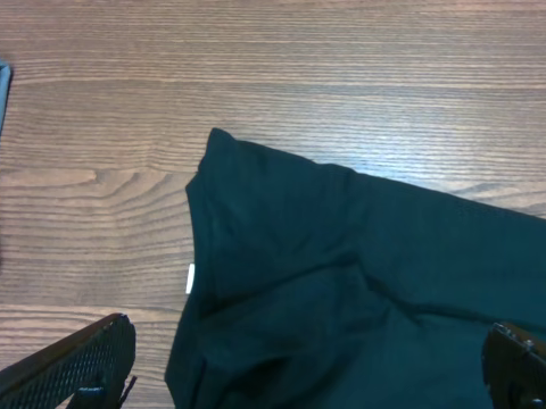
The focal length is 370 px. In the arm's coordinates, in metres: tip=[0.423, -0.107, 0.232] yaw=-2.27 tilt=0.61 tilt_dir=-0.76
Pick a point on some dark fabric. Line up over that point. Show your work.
Dark fabric: pixel (364, 270)
Spot straight below the gripper: (300, 285)
Offset right in the picture ≈ 0.057 m
Offset up in the picture ≈ 0.013 m
Picture right, in the arm's axes = (cos(yaw), sin(yaw)) = (cos(-2.27), sin(-2.27)) = (-0.644, -0.765)
Picture up, in the arm's axes = (-sin(yaw), cos(yaw)) = (0.765, -0.644)
Move = offset right × picture right + offset up × picture up = 0.057 × (-0.644, -0.765) + 0.013 × (0.765, -0.644) = (-0.027, -0.052) m
Target = tip + move = (0.423, -0.107) + (-0.027, -0.052) = (0.396, -0.159) m
Length of the move = √((-0.027)² + (-0.052)²) = 0.059 m
Lined up to begin with (within 0.02 m)? 0.059 ≥ 0.02, so no
